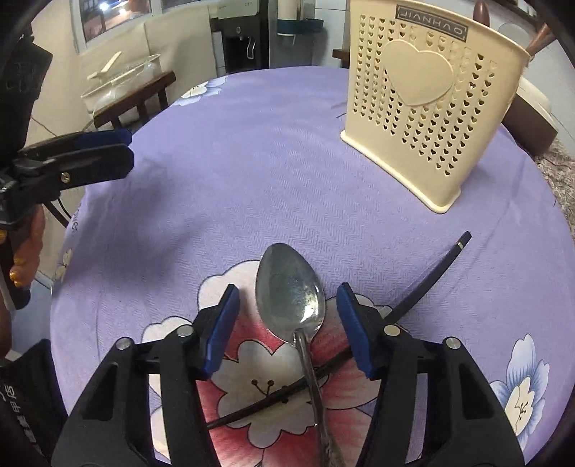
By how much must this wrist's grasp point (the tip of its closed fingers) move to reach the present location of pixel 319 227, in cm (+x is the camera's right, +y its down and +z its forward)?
(2.1, -4.0, 2.3)

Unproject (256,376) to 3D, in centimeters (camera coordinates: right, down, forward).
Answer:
(-1.7, 7.7, 10.0)

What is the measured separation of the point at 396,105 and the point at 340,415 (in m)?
0.212

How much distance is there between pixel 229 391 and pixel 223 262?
0.081 meters

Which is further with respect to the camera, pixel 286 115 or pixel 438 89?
pixel 286 115

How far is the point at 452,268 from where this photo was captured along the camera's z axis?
0.425 ft

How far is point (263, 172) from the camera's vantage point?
0.184 m

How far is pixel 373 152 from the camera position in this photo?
190 mm

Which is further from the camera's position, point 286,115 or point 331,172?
point 286,115

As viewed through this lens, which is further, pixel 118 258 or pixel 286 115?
pixel 286 115

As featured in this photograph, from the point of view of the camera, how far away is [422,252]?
0.139 metres

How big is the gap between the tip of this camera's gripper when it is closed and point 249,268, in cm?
2.9

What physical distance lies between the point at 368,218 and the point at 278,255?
75 millimetres

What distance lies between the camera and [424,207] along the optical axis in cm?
16.2

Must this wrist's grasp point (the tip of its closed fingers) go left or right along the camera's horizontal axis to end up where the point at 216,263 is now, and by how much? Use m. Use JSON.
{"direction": "left", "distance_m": 0.048}

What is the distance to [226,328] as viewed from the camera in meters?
0.092

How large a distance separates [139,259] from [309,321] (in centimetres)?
12.9

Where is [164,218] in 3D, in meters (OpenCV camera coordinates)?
(-0.099, -0.010, 0.159)

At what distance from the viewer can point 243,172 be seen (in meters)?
0.185

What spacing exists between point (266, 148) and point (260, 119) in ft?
0.210

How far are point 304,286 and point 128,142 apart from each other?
19.3cm

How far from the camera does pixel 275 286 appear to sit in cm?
11.7

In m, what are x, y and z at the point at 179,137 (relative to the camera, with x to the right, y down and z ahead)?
(-0.131, -0.115, 0.227)

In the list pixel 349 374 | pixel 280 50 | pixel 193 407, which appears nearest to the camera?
pixel 193 407

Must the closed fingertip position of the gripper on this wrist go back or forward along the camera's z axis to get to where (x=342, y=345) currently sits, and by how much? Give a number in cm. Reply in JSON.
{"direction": "back", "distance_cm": 2.1}

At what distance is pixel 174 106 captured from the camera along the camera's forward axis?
0.954 ft

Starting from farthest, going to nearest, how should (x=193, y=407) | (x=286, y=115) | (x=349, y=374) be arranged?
(x=286, y=115)
(x=349, y=374)
(x=193, y=407)
